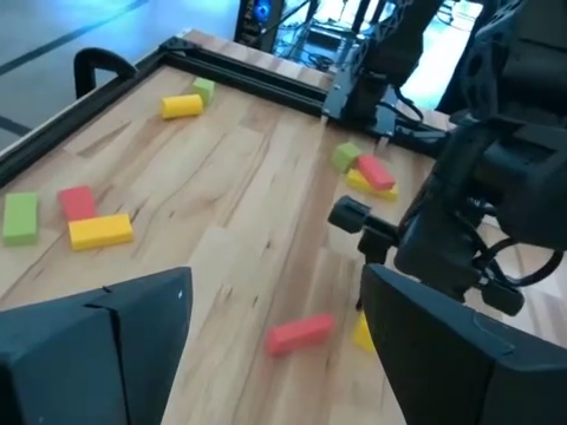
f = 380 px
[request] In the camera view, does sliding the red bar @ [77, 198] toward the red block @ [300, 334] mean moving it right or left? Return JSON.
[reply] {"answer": "right"}
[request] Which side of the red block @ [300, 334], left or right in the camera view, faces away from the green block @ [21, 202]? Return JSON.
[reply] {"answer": "right"}
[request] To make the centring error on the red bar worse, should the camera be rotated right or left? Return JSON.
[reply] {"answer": "right"}
